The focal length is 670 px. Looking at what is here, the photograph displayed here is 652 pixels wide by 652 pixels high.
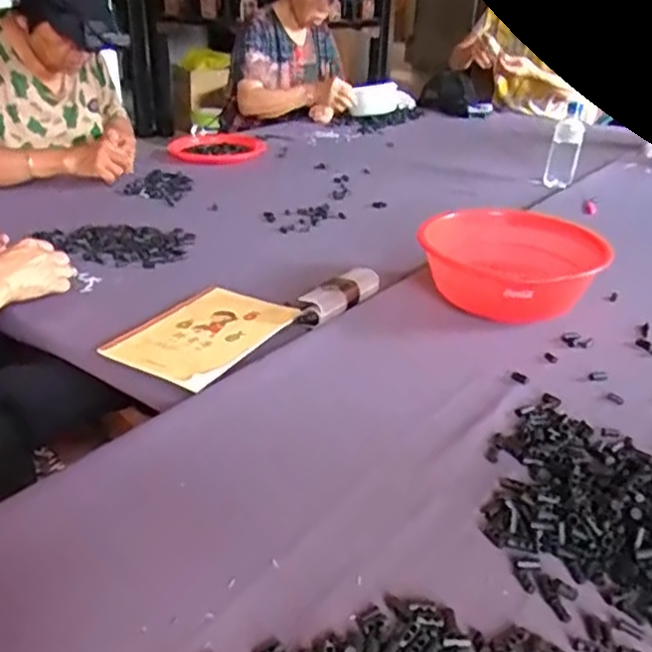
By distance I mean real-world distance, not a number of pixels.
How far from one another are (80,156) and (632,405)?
3.717 ft

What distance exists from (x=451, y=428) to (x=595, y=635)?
9.31 inches

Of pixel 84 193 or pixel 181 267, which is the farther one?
pixel 84 193

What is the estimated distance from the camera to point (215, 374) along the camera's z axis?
73.0 cm

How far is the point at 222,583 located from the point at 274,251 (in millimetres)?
743

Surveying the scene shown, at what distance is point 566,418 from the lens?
0.66 metres

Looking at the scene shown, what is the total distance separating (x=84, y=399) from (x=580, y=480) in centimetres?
64.1

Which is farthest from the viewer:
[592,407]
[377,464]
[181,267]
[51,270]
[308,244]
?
[308,244]

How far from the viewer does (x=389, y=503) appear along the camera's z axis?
1.820 feet

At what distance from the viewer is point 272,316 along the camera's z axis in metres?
0.88

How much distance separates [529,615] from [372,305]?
0.48 m

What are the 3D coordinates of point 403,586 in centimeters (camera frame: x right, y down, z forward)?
(5.5, 18.7, 47.8)

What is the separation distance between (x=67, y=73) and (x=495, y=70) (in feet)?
4.81

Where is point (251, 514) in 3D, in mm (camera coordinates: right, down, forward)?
(-59, 150, 530)

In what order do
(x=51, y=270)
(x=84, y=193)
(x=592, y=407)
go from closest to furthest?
(x=592, y=407), (x=51, y=270), (x=84, y=193)

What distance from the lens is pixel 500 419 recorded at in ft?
2.18

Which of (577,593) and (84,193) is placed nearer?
(577,593)

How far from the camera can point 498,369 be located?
75.0 cm

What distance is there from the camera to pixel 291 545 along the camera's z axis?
0.51 metres

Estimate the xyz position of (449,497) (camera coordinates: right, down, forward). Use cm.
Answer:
(10.5, 14.5, 56.3)

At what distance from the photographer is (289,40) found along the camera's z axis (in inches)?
86.78

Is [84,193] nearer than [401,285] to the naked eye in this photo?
No

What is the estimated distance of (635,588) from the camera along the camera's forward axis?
18.87 inches
